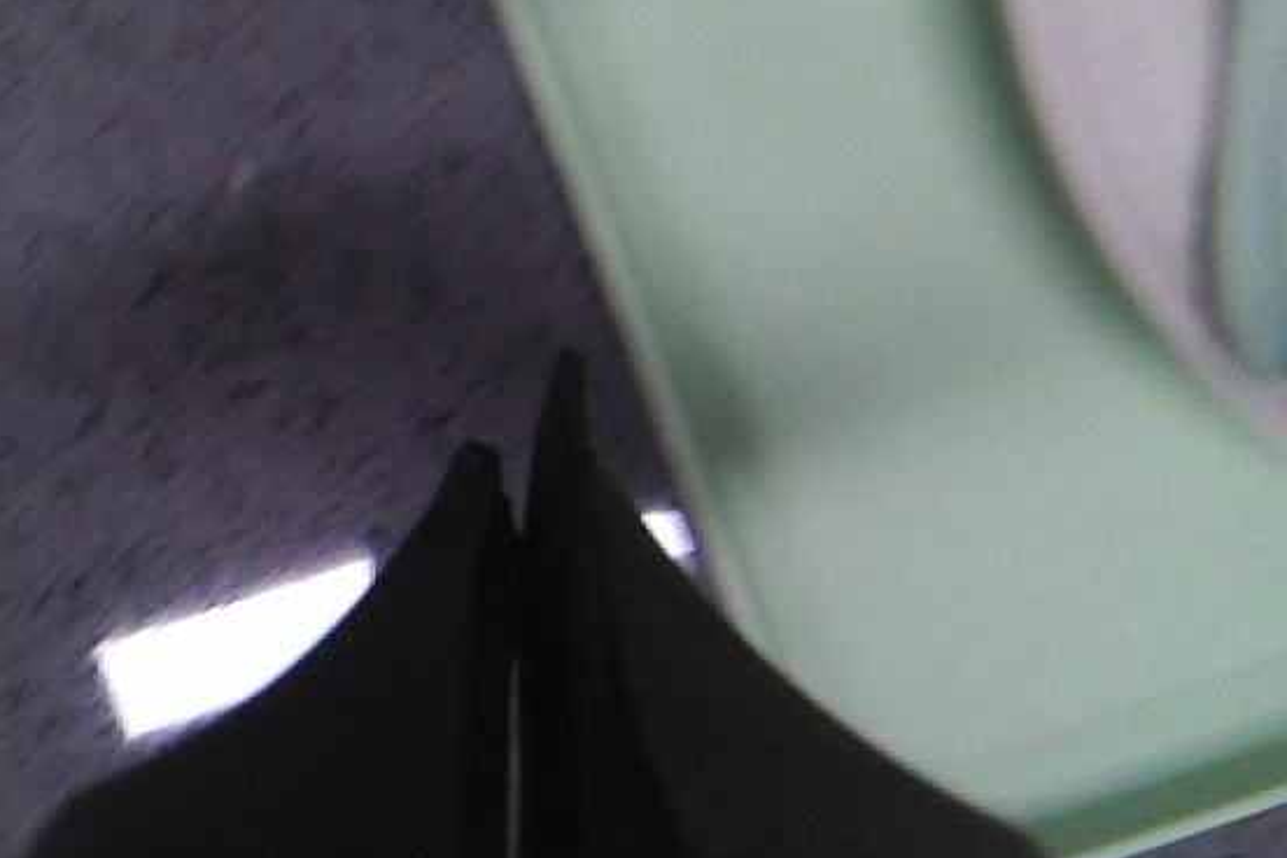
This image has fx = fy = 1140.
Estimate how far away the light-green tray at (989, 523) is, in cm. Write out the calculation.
Actual size ≈ 8.2 cm
Edge pixels: (637, 364), (1060, 198)
Apparent size = sqrt((1060 - 637)^2 + (364 - 198)^2) = 454 px
Distance from the camera = focal length * actual size / apparent size = 1140 * 8.2 / 454 = 20.6 cm
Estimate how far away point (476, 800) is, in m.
0.068
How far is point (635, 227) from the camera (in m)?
0.202
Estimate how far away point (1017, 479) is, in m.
0.204
